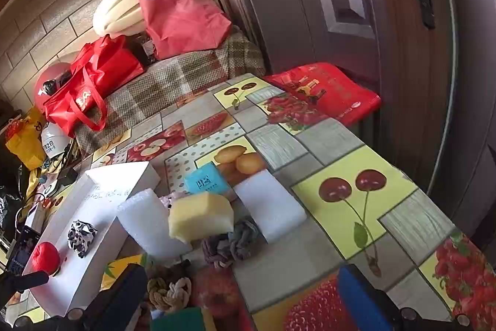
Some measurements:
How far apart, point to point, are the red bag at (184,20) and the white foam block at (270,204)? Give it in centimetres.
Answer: 64.6 centimetres
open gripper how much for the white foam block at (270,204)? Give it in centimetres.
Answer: 4.9 centimetres
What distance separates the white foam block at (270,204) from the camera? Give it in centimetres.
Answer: 25.2 centimetres
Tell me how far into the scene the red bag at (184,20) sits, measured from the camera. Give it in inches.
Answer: 20.6 inches
